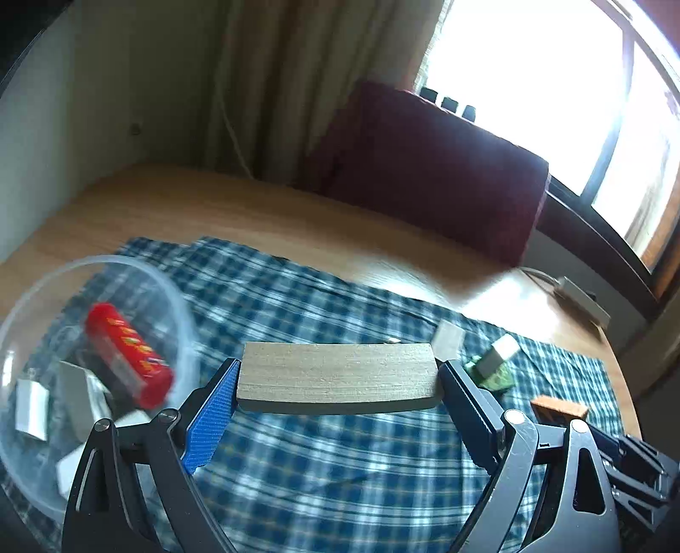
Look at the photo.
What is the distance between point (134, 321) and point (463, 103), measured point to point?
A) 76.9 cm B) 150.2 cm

A

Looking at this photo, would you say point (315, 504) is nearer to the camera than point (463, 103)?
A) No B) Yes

B

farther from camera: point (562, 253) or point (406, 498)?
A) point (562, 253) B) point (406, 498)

A

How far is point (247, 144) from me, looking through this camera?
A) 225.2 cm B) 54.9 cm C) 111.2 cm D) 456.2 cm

B

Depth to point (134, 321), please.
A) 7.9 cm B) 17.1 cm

B

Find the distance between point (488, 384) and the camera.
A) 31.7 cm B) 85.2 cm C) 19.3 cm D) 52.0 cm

C

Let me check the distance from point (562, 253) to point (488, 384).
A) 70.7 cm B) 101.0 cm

A

